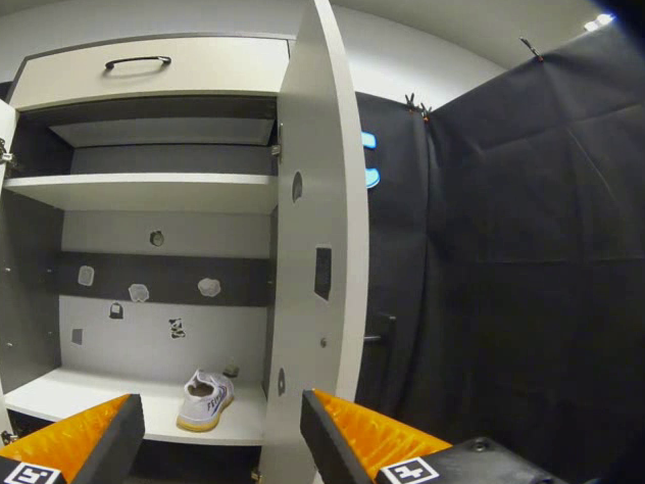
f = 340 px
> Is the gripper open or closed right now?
The gripper is open, with a wide gap between its two fingers.
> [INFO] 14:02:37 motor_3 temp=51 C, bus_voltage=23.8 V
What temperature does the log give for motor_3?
51 C
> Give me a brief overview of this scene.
A gripper faces a pale cabinet with its doors open, showing mostly empty shelves and a light-colored shoe near the bottom. There is a closed drawer at the top, and small patches are stuck to the back panel and the door. Dark sheeting hangs on the right.
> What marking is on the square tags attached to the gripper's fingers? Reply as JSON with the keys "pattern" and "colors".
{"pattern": "blocky square marker pattern", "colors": ["black", "white"]}
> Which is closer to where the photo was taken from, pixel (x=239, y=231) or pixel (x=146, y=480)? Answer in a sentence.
From the camera's viewpoint, the closer of pixel (x=239, y=231) and pixel (x=146, y=480) is pixel (x=146, y=480).
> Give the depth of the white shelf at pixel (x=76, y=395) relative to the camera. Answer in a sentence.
Relative to the camera, the white shelf at pixel (x=76, y=395) sits at a depth of 0.427 metres.
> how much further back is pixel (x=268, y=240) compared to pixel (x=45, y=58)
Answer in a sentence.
The range offset of pixel (x=268, y=240) beyond pixel (x=45, y=58) is 0.387 metres.
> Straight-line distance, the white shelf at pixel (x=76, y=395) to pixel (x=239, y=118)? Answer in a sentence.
distance from the white shelf at pixel (x=76, y=395) to pixel (x=239, y=118) is roughly 0.684 metres
